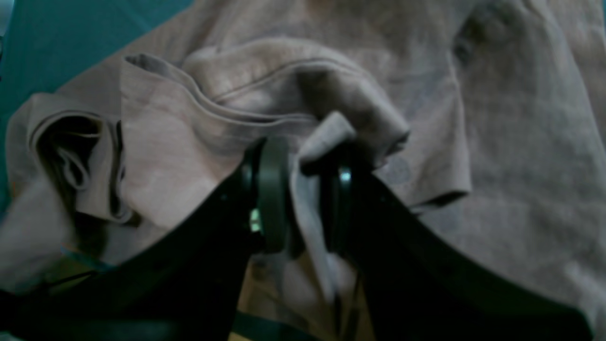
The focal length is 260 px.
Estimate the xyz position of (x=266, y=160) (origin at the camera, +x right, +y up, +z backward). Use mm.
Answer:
(-12, 3, -88)

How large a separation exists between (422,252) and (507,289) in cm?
1.6

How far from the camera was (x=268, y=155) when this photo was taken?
0.296 feet

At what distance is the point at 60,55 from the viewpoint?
0.248 meters

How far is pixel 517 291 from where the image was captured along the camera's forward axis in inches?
1.90

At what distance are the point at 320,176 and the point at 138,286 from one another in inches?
2.62

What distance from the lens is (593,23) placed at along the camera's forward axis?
7.7 centimetres

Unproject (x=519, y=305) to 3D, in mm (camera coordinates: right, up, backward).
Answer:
(38, -24, -45)

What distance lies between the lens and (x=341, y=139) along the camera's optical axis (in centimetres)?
9.8

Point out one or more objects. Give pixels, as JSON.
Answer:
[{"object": "T-shirt", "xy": [497, 119]}]

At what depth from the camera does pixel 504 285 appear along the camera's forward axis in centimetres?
5.0

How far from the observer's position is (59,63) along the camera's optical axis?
25.0cm

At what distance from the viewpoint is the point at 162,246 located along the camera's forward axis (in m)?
0.061
